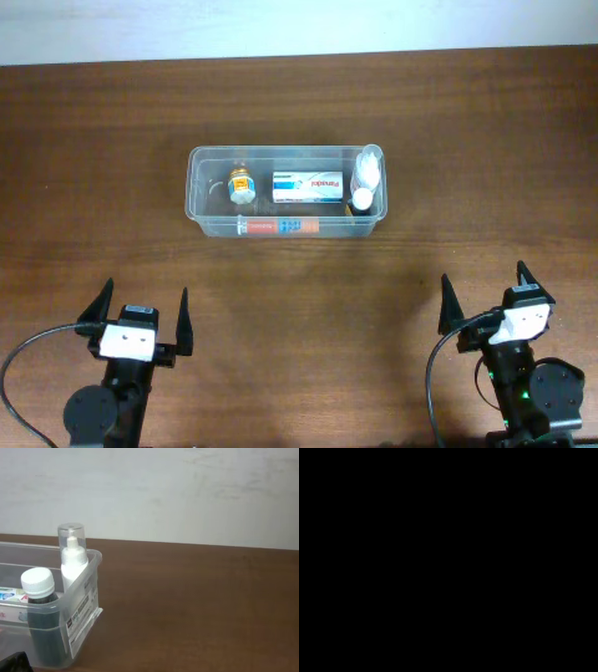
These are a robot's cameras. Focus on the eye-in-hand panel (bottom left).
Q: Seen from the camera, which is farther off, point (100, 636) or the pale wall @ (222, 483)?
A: the pale wall @ (222, 483)
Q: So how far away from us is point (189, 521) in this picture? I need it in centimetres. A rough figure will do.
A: 61 cm
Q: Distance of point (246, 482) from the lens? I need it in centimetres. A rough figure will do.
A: 55 cm
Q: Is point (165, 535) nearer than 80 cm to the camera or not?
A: yes
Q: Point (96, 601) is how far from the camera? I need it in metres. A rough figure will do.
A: 0.36 m
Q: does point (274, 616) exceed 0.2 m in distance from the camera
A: yes
